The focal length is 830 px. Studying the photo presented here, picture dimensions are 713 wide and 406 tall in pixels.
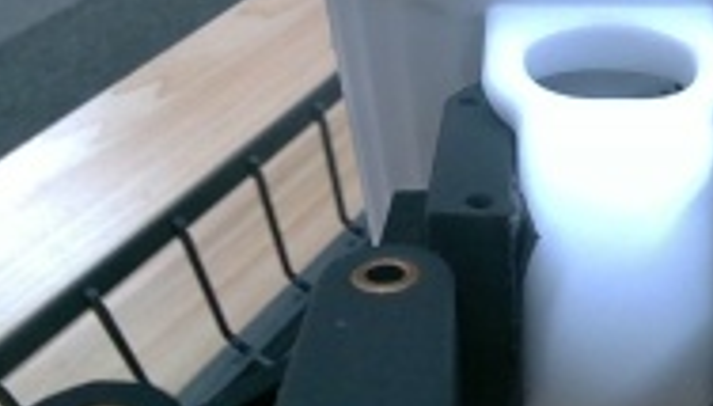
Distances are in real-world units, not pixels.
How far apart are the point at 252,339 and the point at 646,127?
0.260 meters

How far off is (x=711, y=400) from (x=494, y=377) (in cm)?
2.4

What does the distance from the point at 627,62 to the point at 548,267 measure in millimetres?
33

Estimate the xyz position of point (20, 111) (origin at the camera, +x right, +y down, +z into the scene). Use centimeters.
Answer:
(-55.9, -16.0, 152.5)

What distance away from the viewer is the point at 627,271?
8.0cm

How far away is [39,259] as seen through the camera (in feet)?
1.208

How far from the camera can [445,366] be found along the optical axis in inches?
2.47

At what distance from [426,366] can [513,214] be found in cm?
2.1

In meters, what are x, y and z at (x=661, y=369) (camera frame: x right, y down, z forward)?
(0.031, 0.017, 0.082)

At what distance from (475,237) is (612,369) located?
0.021 m

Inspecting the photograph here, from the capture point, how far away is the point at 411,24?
0.116 metres

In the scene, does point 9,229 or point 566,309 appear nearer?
point 566,309

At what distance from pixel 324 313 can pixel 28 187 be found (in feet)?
1.169

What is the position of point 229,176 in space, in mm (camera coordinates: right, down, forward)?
(-35, -8, 245)

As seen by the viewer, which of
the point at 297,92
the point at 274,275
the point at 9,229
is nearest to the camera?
the point at 274,275

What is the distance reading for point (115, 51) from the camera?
1.619 meters

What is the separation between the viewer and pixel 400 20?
11.8cm

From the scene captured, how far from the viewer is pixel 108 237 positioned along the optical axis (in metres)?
0.371

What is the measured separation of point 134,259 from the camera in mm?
231

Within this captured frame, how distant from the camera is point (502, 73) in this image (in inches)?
3.63

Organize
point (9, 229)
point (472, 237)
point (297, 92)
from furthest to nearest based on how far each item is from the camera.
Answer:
point (297, 92)
point (9, 229)
point (472, 237)

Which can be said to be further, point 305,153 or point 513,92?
point 305,153

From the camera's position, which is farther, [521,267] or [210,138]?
[210,138]
